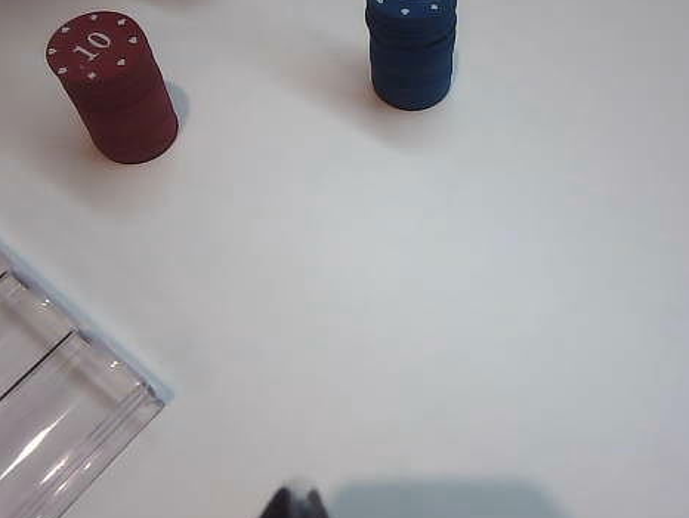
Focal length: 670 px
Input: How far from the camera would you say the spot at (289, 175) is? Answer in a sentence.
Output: The spot at (289, 175) is at a depth of 30.4 centimetres.
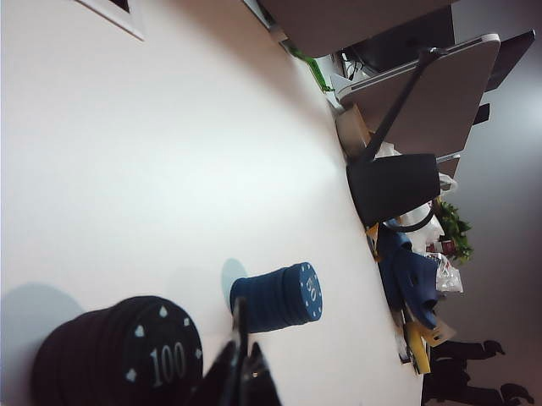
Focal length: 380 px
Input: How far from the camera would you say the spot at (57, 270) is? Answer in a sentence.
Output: The spot at (57, 270) is at a depth of 15.5 centimetres.
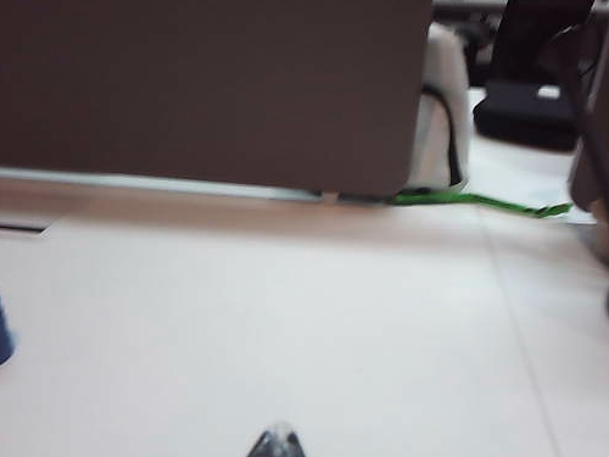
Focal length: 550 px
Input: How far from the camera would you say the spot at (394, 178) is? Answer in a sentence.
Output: The spot at (394, 178) is at a depth of 70.5 centimetres.
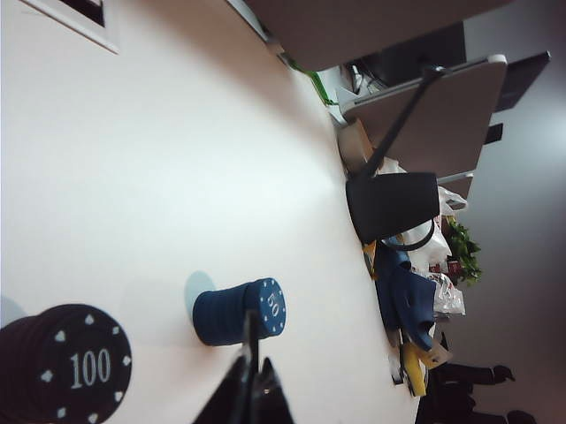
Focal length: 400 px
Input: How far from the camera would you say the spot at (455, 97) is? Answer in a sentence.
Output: The spot at (455, 97) is at a depth of 87.4 centimetres.
